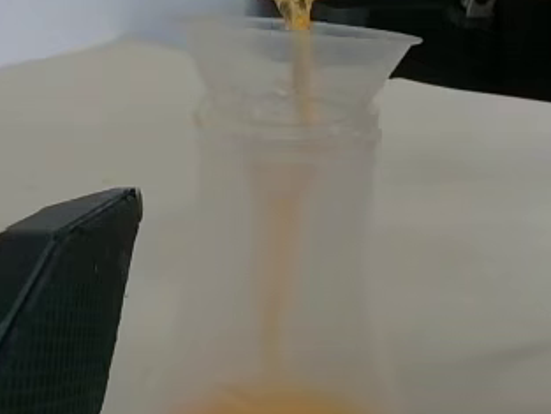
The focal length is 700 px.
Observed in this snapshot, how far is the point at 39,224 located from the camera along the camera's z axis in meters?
0.081

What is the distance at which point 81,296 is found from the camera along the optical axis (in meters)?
0.080

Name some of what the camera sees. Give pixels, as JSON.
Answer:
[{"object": "small clear funnel", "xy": [303, 57]}, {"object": "orange liquid", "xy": [289, 13]}, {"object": "clear bottle", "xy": [286, 332]}]

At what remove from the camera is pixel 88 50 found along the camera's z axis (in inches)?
33.64

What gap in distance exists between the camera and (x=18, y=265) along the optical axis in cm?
7.1
